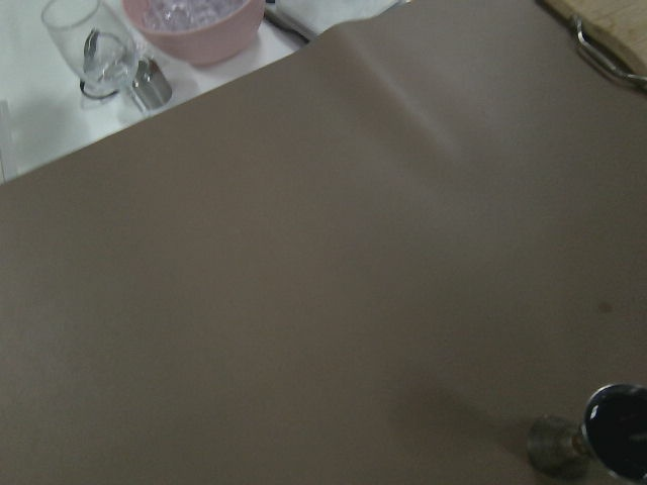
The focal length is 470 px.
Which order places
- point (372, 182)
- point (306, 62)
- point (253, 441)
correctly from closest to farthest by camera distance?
point (253, 441) < point (372, 182) < point (306, 62)

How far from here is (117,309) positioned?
1.229ft

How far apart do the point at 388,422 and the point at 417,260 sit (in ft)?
0.408

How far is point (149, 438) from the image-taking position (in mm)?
346

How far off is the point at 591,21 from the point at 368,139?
23.8 centimetres

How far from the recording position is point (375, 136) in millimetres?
407

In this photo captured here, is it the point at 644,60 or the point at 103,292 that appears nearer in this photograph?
the point at 103,292

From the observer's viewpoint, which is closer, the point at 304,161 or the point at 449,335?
the point at 449,335

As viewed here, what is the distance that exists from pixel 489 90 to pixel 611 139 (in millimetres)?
109

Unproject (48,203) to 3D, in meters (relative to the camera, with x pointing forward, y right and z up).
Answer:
(0.404, -0.237, 0.036)

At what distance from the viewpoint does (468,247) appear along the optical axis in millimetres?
375

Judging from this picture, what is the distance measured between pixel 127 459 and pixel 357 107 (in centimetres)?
33.5

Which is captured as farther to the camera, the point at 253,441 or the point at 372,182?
the point at 372,182

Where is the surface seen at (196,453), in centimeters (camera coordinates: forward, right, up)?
(34.1, -9.2, -15.1)

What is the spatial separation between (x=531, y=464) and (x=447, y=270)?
0.148 m

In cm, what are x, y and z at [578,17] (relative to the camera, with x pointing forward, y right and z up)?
(43.0, 23.4, 20.9)

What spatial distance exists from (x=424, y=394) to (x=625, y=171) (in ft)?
0.812

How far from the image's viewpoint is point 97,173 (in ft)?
1.344

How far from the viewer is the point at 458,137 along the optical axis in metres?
0.402

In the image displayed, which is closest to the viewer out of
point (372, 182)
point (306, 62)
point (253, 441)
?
point (253, 441)

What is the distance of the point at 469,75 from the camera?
0.419 meters

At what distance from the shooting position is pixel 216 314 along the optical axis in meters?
0.369

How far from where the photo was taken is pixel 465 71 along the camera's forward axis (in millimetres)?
421
